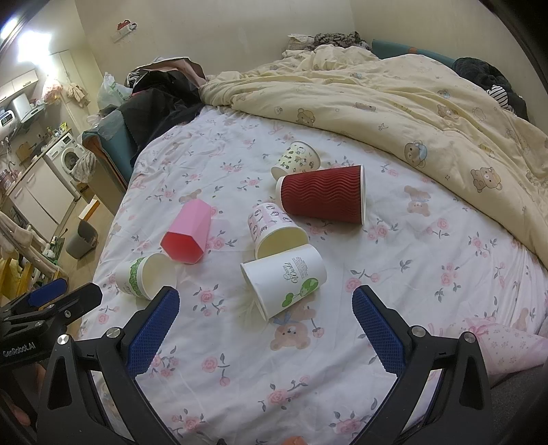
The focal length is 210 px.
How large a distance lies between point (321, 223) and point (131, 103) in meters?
0.812

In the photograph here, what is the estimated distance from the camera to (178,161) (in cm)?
51.8

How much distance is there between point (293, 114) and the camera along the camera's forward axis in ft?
1.626

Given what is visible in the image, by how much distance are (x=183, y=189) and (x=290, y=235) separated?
306mm

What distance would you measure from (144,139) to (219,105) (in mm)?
374

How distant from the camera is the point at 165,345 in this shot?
22.5cm

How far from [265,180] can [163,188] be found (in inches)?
9.75

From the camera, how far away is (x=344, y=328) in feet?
0.667

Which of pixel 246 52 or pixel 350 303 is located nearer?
pixel 350 303

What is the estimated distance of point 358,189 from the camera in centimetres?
24.2

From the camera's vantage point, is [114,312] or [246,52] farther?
[246,52]

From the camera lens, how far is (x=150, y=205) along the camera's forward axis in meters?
0.418

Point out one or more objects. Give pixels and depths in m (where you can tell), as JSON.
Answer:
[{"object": "dark red ribbed cup", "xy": [324, 196], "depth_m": 0.270}, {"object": "flower-print cup", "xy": [274, 229], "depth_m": 0.237}, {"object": "small patterned cup", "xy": [298, 159], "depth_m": 0.346}, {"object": "green leaf band", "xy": [135, 276]}, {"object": "cream bear-print duvet", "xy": [411, 102], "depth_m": 0.398}, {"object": "pink faceted cup", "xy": [186, 231], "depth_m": 0.276}]

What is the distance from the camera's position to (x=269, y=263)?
0.703ft

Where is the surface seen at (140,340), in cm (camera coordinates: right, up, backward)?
(-5.0, -4.6, -6.6)

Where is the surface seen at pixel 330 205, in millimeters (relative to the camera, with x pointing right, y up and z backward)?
(86, 29, -269)

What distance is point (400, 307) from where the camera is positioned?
0.195 metres

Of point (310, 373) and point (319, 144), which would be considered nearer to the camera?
point (310, 373)
